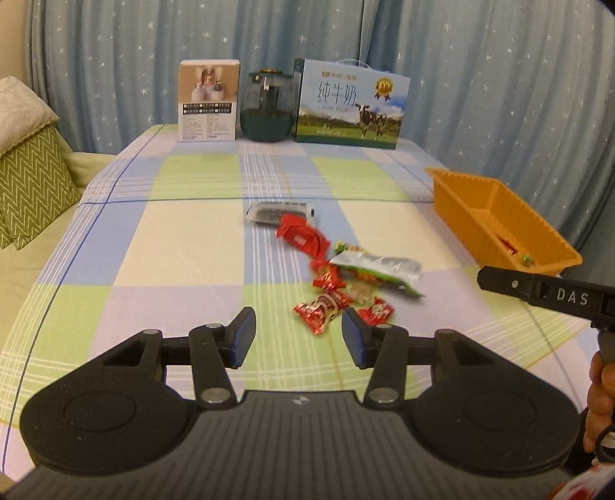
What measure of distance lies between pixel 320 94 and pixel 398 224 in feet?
1.206

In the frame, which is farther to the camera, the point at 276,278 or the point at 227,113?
the point at 227,113

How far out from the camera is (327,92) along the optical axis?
0.588 metres

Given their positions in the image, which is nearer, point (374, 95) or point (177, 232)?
point (177, 232)

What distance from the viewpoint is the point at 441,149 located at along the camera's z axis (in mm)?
874

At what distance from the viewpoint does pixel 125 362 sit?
0.074 meters

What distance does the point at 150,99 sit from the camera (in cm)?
86.4

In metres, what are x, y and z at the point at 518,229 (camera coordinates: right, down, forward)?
(0.416, -0.029, 0.432)

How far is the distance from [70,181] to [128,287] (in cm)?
100.6

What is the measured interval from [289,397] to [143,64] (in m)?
1.139

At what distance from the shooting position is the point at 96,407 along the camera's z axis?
4.6 centimetres

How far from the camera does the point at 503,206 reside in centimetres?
47.2

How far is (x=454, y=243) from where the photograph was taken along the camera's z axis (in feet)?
1.316

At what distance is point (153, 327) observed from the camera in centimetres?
23.2

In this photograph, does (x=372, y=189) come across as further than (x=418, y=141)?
No

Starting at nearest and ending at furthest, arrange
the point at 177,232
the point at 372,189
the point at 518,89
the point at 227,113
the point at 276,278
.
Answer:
the point at 276,278
the point at 177,232
the point at 372,189
the point at 227,113
the point at 518,89

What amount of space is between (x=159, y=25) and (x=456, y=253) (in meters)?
1.100

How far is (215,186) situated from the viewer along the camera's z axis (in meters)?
0.438

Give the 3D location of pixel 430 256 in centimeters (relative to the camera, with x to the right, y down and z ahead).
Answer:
(17.9, 1.7, 36.9)

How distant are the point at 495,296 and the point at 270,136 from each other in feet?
1.783

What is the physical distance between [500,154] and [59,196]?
170.4 centimetres

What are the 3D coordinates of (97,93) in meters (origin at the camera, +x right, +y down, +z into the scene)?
(-0.843, -0.624, 0.848)

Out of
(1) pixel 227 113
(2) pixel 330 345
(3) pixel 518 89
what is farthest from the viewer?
(3) pixel 518 89
